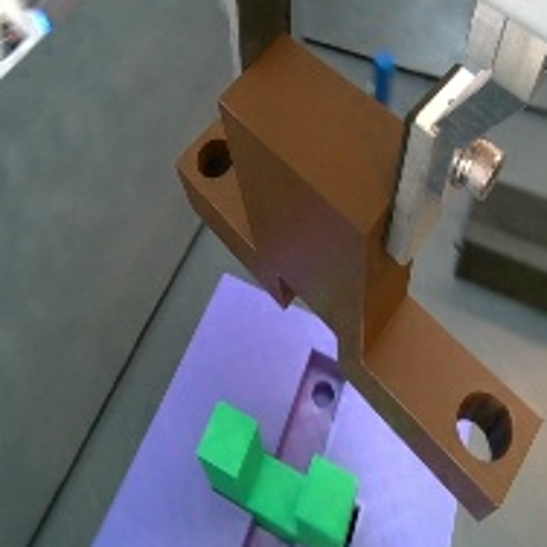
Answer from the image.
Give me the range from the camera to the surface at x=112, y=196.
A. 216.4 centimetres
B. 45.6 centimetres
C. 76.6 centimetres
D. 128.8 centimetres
B
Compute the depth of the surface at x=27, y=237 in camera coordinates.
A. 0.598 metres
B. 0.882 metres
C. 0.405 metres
C
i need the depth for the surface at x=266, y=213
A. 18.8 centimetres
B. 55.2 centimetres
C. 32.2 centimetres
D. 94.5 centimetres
A
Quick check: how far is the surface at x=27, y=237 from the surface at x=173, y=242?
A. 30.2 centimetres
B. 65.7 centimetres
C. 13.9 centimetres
C
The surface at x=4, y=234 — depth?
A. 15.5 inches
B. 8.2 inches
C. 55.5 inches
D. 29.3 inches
A
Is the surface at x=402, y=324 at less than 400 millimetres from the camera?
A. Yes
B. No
A
